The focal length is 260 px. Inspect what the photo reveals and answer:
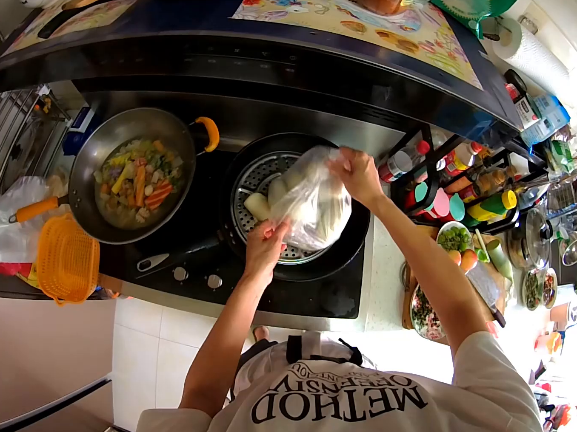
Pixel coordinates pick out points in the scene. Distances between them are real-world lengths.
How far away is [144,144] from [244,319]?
1.703ft

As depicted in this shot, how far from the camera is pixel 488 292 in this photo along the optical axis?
0.69 meters

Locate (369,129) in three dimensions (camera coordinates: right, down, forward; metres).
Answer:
(0.277, -0.293, 0.829)

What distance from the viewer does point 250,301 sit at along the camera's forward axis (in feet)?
1.27

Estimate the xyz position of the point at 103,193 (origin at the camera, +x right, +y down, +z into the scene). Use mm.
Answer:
(-471, -52, 542)

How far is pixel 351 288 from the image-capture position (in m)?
0.68

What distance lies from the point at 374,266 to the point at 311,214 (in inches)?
13.40

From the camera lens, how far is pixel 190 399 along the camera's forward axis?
0.945ft

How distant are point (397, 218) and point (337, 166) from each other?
0.14 meters

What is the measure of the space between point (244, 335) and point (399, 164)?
1.875ft

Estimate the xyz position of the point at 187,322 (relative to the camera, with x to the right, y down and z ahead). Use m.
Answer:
(-0.574, 0.621, 1.336)

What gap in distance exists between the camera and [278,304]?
0.65 meters

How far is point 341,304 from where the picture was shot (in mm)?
666

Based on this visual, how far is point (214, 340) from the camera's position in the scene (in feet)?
1.17

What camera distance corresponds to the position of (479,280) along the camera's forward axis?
708mm

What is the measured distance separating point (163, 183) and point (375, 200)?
0.47m

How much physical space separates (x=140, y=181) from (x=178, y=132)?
0.496 ft

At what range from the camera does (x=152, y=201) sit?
559 mm
